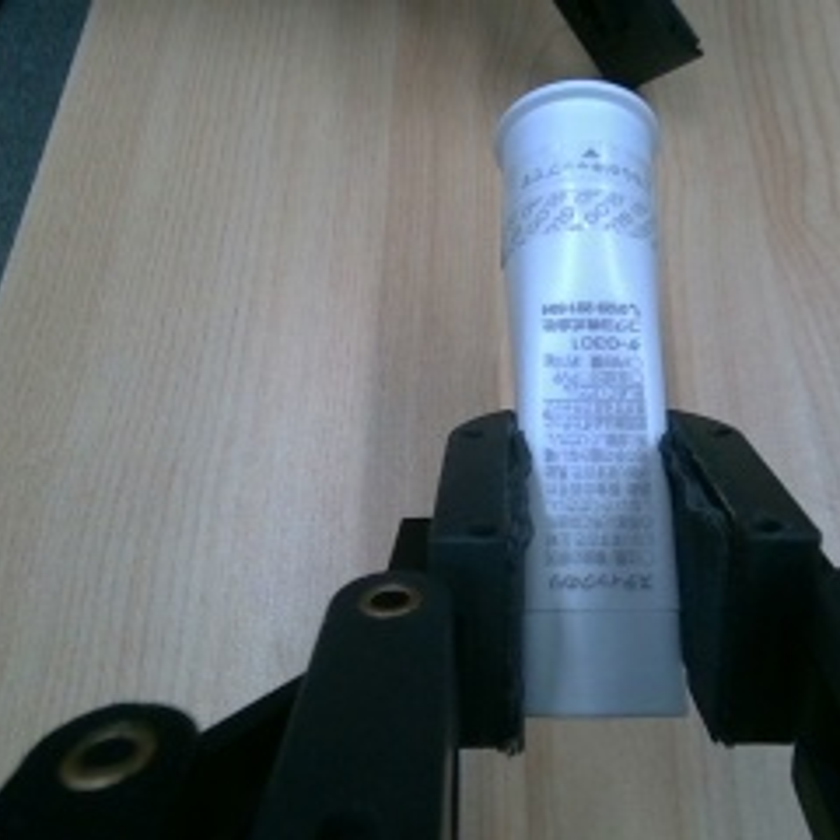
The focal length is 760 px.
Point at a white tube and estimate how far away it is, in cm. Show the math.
Position in the image: (579, 131)
Edges: (574, 81), (605, 714)
Apparent size = sqrt((605 - 574)^2 + (714 - 81)^2) = 634 px
Physical size: about 7.0 cm
Distance = focal length * physical size / apparent size = 760 * 7.0 / 634 = 8.4 cm
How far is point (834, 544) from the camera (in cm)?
14.7
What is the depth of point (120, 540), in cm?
14.0
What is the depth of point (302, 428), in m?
0.152
